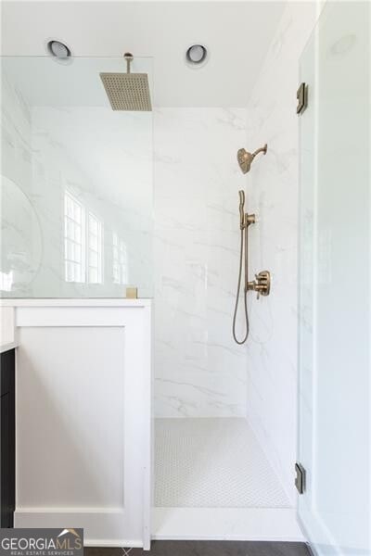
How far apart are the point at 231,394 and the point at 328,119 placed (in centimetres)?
191

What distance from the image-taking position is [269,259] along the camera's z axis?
1.66 metres

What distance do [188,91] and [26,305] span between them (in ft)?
5.98

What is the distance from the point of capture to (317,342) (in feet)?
3.55

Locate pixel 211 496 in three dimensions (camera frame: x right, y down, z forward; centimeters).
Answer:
(12, 102, 133)

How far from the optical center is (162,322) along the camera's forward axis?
2.20m

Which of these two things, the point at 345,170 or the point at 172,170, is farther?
the point at 172,170

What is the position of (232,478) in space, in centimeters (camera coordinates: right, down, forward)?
(24, 103, 146)

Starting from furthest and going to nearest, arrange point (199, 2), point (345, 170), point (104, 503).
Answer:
point (199, 2)
point (104, 503)
point (345, 170)

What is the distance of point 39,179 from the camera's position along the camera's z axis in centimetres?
138

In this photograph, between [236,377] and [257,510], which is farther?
[236,377]

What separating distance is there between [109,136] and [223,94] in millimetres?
1085

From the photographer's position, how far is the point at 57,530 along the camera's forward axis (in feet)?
3.62

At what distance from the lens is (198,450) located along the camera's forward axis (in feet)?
5.61

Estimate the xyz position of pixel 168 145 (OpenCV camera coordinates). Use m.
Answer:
(-0.13, -1.02, 2.20)

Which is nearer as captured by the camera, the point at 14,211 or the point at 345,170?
the point at 345,170

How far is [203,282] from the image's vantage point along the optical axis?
221 cm

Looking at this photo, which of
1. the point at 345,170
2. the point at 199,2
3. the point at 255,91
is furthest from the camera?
the point at 255,91

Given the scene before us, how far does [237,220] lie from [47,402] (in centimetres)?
173

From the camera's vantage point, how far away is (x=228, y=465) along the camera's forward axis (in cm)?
157

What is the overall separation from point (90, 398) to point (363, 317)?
1.01 metres

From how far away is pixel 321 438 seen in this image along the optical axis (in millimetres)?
1050

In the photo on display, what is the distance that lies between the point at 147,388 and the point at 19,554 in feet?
2.28
